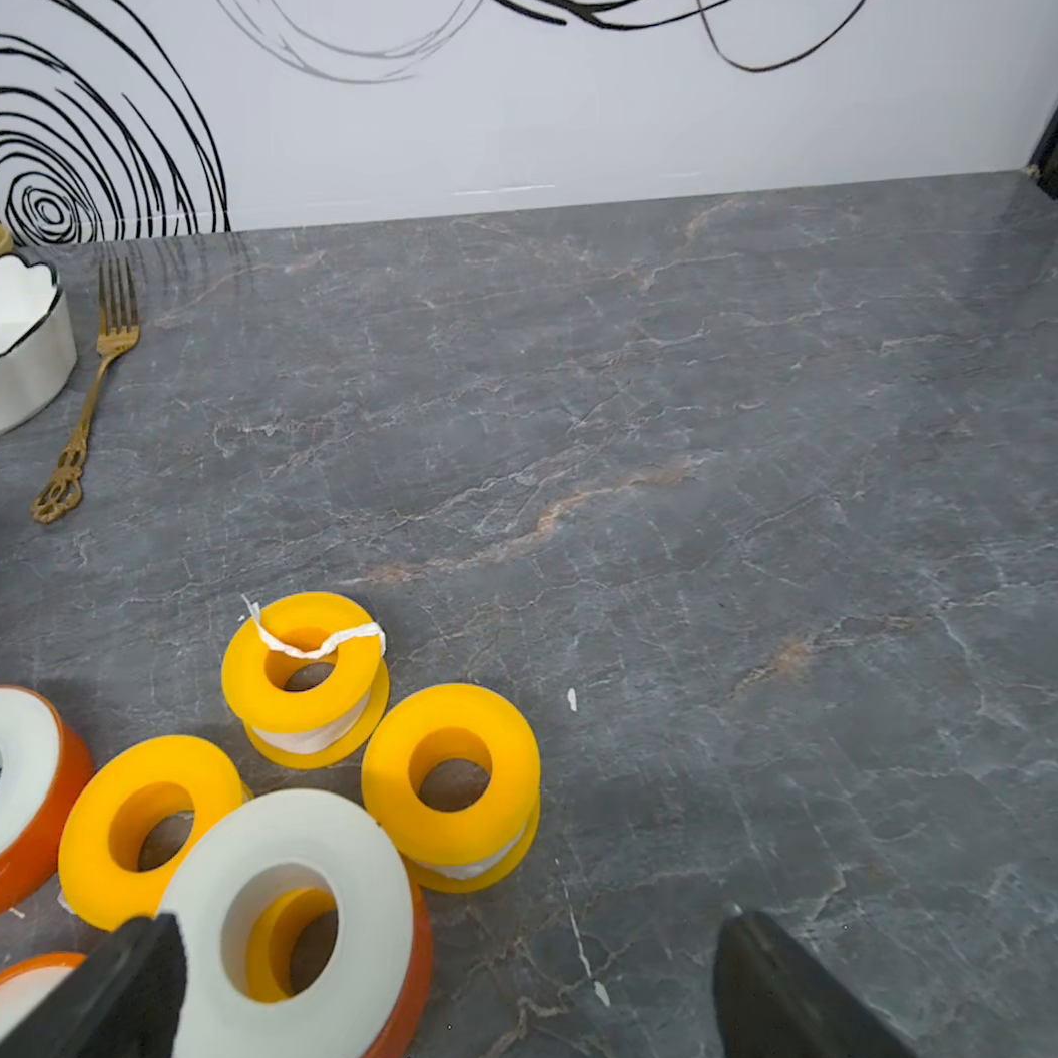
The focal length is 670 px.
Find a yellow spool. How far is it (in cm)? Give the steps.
Location: (463, 851)
Edges: (363, 788), (539, 788)
Size in pixels = 539 - 363 = 176 px
Physical size ≈ 5.6 cm
Depth = focal length · physical size / size in pixels = 670 · 5.6 / 176 = 21.3 cm
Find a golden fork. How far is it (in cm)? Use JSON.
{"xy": [116, 342], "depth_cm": 43.0}
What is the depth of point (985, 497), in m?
0.295
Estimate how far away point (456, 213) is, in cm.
52.6
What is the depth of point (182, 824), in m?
0.240
